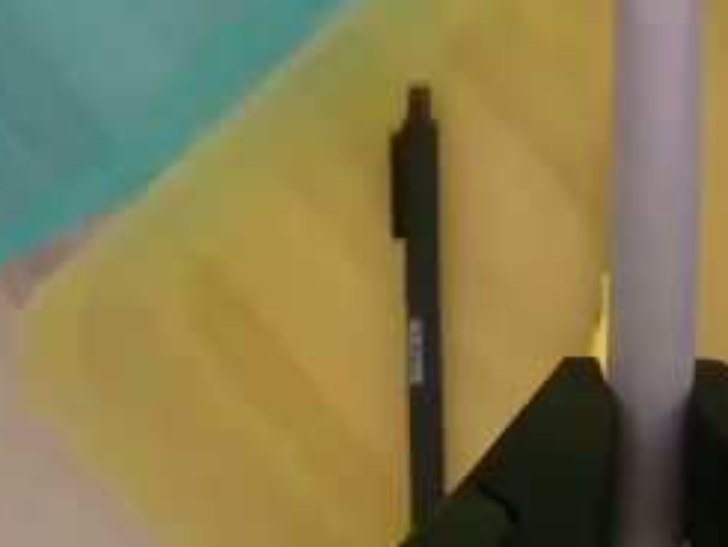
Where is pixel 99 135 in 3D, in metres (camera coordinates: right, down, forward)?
(-0.073, -0.040, 0.295)

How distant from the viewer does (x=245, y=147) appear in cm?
24.7

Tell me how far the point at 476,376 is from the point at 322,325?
0.046 meters

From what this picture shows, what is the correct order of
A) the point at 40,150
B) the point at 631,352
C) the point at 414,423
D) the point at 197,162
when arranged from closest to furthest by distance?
the point at 631,352, the point at 197,162, the point at 414,423, the point at 40,150

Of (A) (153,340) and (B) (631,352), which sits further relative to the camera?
(A) (153,340)

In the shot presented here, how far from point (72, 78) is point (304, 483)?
13.3 cm

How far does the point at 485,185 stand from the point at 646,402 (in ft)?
0.585

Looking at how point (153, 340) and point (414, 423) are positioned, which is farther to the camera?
point (153, 340)

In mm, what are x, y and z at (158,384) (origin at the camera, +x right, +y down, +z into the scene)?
(-57, 32, 301)

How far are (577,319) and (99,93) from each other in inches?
5.90

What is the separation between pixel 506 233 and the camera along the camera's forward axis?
0.267 m

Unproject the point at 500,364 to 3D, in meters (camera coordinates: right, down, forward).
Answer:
(0.039, 0.026, 0.272)

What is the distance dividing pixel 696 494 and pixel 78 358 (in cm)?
24.4

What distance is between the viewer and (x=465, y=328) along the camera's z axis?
0.274m

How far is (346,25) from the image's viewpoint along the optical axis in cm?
21.7

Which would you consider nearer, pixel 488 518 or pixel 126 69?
pixel 488 518

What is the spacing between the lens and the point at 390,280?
0.278 m

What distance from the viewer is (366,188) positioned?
0.903ft

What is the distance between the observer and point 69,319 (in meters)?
0.256

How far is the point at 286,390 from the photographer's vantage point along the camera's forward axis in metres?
0.290

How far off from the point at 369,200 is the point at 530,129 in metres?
0.049

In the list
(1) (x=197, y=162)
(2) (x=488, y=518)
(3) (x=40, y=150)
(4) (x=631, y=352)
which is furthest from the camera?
(3) (x=40, y=150)

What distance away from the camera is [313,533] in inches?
11.61
